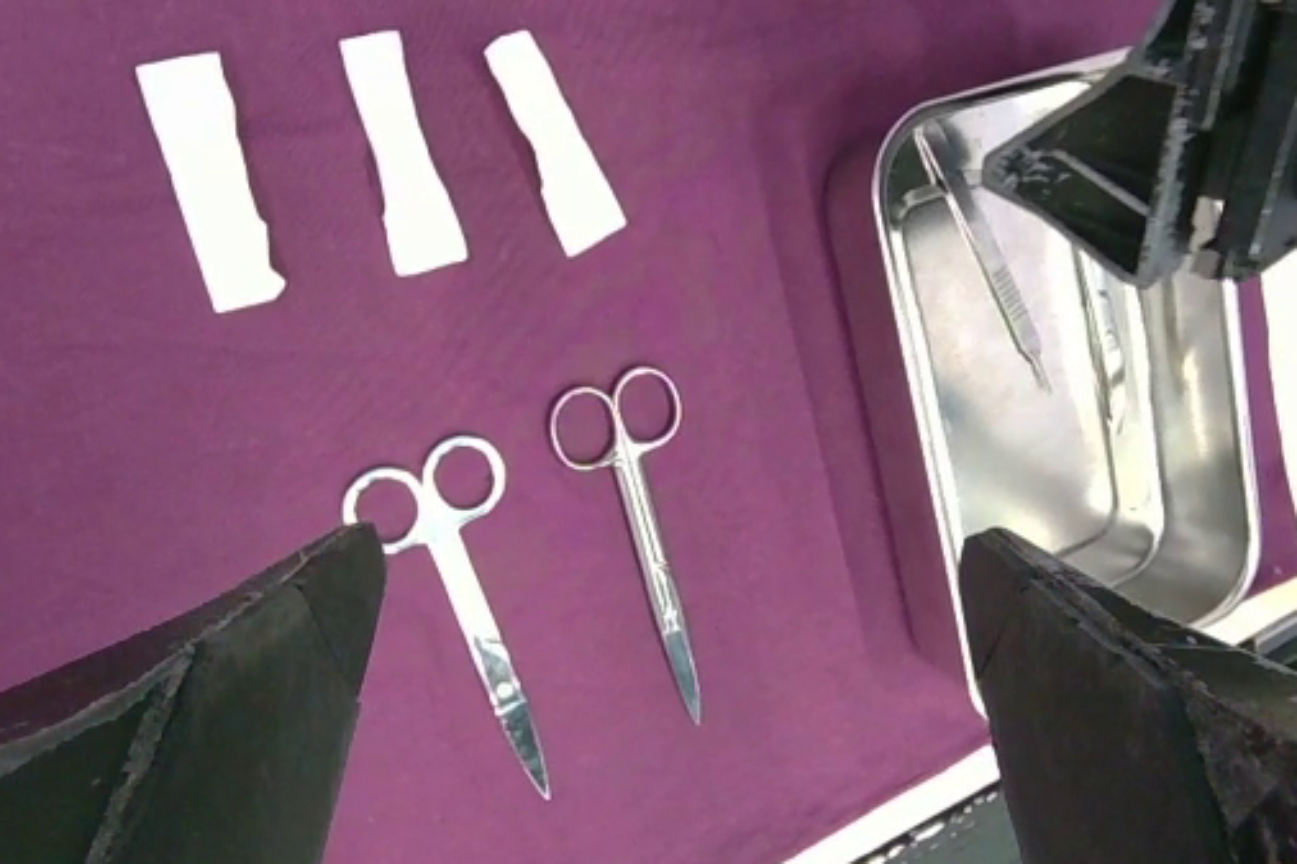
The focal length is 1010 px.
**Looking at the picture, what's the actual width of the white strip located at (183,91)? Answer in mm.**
about 20 millimetres

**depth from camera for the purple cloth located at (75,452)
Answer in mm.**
about 285 millimetres

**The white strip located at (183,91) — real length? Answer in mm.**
about 71 millimetres

